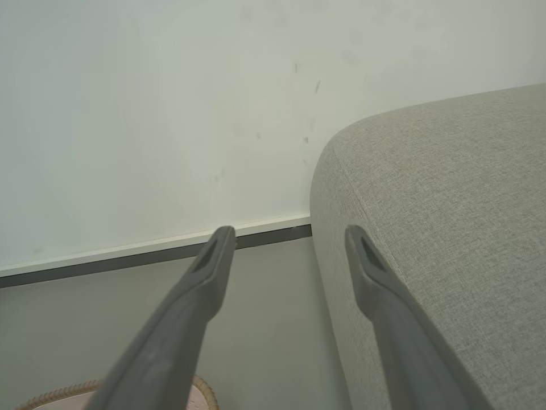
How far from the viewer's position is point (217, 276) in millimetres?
89

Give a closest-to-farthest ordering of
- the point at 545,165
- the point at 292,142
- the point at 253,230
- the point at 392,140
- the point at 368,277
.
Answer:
the point at 368,277
the point at 545,165
the point at 392,140
the point at 292,142
the point at 253,230

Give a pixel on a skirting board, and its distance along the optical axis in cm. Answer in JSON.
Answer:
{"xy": [105, 257], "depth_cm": 68.5}

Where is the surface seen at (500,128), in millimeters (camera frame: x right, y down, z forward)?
(216, -73, 240)

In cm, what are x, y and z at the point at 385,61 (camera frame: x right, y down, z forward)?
(18.6, -23.9, 44.1)

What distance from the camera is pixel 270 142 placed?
0.525m

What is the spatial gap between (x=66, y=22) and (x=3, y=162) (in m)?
0.308

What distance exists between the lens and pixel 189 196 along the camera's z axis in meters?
0.598

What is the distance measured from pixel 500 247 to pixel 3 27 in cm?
66.5

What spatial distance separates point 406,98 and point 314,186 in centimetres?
25.7

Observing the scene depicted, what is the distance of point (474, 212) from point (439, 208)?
22 mm

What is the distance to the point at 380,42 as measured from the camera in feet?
1.393

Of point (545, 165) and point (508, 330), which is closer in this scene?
point (508, 330)

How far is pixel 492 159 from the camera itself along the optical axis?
0.210 meters

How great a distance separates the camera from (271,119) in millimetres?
500

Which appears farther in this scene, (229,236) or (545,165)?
(545,165)

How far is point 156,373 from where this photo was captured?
60 millimetres

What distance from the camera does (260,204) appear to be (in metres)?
0.610
